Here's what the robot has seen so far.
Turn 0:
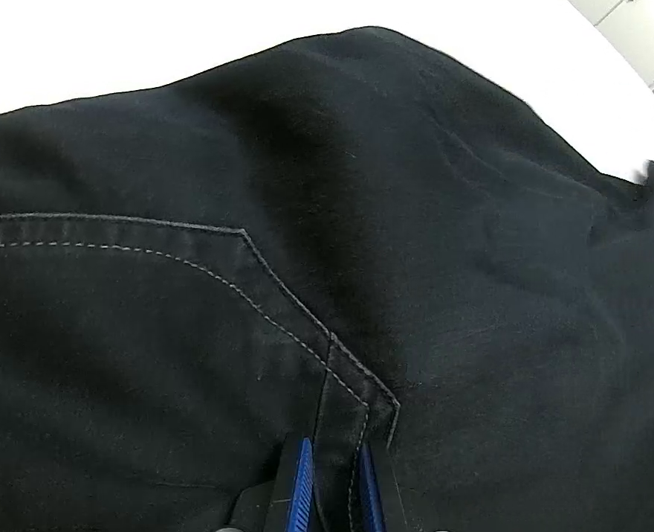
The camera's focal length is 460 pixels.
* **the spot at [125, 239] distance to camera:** 0.112 metres
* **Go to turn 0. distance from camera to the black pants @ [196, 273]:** 0.118 metres
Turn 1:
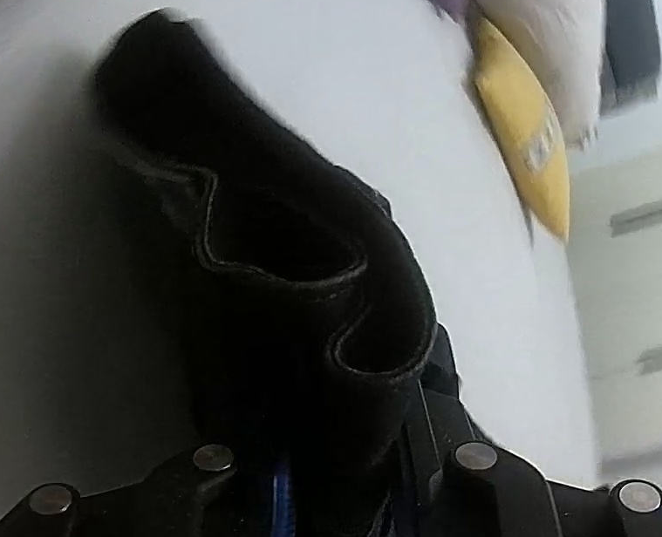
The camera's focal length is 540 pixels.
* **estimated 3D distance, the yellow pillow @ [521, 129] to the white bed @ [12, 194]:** 1.056 metres
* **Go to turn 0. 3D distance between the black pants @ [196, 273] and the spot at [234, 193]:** 0.030 metres
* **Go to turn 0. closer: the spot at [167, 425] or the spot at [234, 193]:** The spot at [167, 425]
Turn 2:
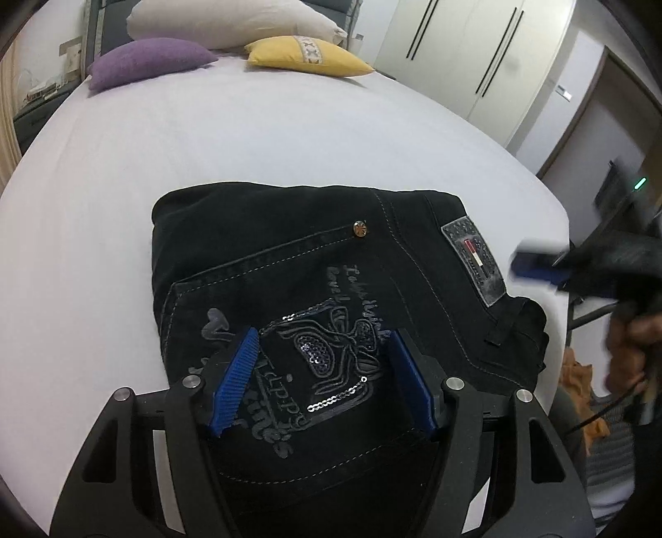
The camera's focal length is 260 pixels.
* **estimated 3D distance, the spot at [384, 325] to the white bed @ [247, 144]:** 0.314 metres
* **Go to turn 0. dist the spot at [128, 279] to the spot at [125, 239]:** 0.012 metres
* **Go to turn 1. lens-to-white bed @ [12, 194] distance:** 0.180 metres
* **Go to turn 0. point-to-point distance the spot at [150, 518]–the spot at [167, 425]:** 0.023 metres
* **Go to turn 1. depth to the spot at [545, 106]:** 1.181 metres
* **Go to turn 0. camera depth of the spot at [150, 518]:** 0.088 metres
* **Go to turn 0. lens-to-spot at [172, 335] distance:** 0.107 metres
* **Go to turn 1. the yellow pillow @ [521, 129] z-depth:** 1.056 metres
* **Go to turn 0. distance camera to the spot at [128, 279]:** 0.108 metres
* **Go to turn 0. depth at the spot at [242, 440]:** 0.106 metres
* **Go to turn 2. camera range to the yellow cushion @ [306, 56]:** 0.618 metres
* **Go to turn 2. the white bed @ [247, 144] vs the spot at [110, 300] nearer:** The spot at [110, 300]
